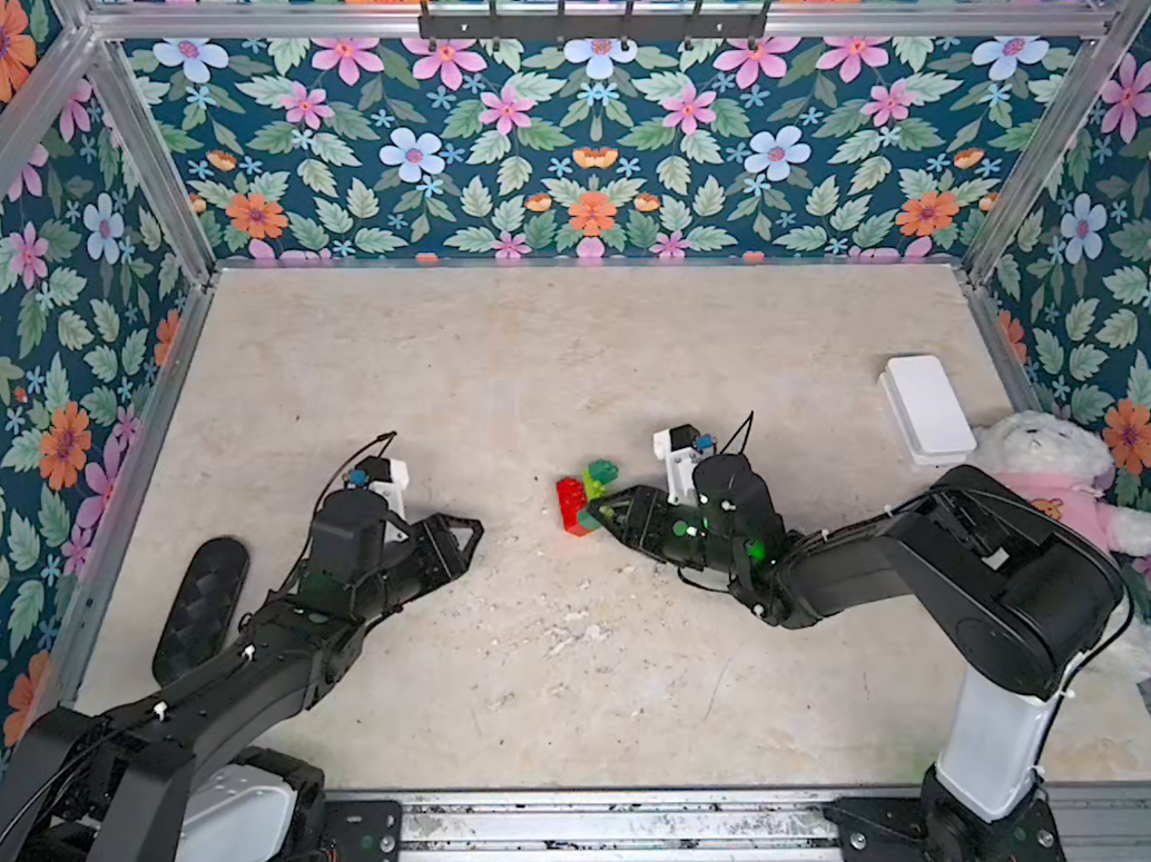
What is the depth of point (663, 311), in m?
1.176
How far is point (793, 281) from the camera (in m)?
1.216
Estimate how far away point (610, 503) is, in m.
0.908
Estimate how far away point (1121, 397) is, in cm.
97.3
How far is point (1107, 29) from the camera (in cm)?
94.5
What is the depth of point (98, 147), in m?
1.010
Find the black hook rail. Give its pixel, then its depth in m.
(560, 25), 0.945 m
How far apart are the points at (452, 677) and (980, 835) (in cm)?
49.4
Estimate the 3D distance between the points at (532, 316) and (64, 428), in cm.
59.9
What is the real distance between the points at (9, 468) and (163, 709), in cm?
51.5
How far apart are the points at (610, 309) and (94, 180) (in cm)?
68.9
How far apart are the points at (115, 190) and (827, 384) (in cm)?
97.0
